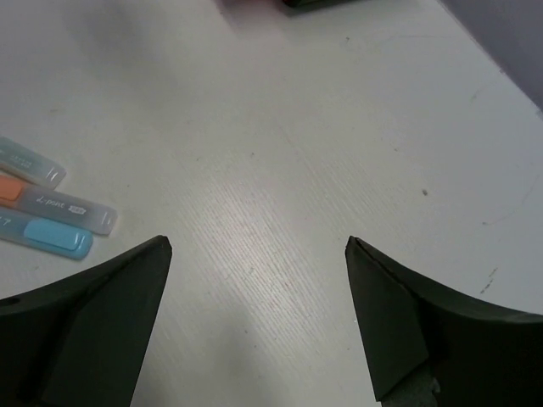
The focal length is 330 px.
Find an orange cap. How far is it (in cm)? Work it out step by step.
Pixel: (12, 186)
Edges: (6, 206), (13, 178)
Size in pixels = sqrt((13 - 6)**2 + (206 - 178)**2) = 29 px
Actual size ~ 2.3 cm
Depth = focal length * actual size / size in pixels = 330 * 2.3 / 29 = 26.2 cm
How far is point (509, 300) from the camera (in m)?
0.331
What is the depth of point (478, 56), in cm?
43.5
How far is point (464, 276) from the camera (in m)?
0.330
